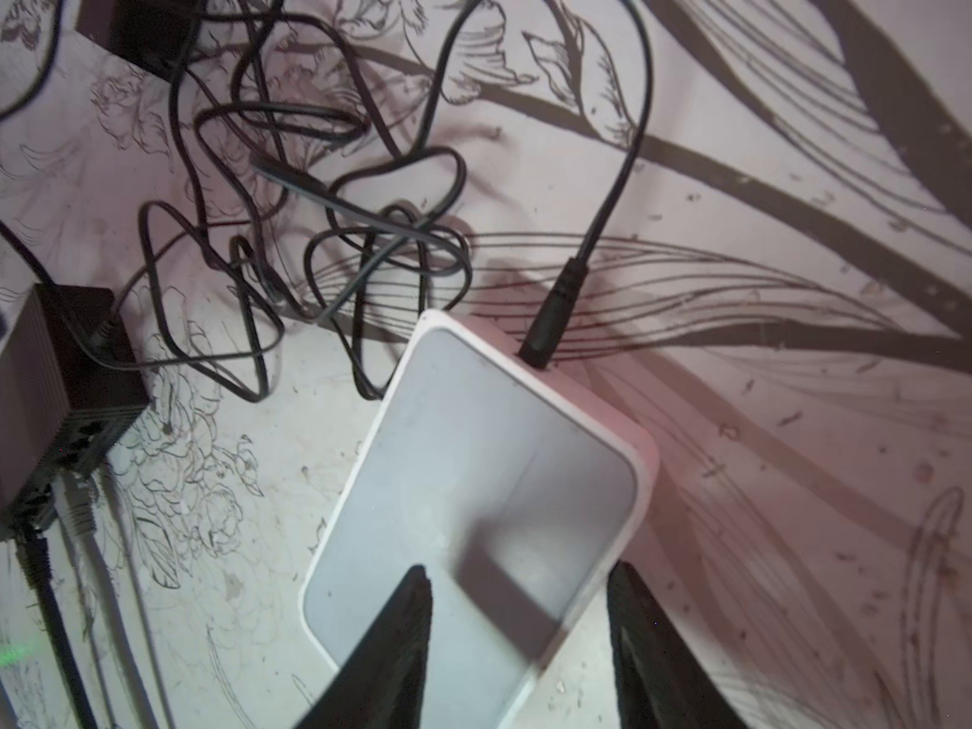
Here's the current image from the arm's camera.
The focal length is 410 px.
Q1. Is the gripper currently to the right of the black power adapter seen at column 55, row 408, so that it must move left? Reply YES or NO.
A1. YES

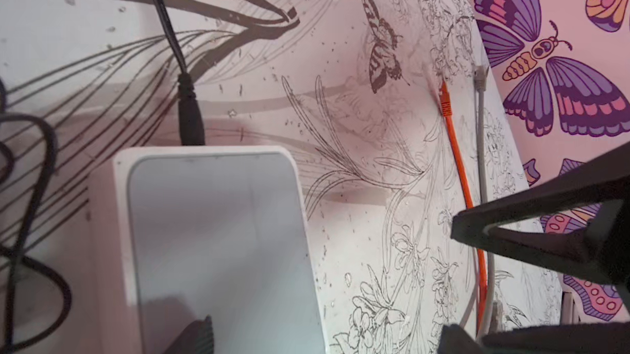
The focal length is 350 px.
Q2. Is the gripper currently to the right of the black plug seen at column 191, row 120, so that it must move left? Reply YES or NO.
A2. YES

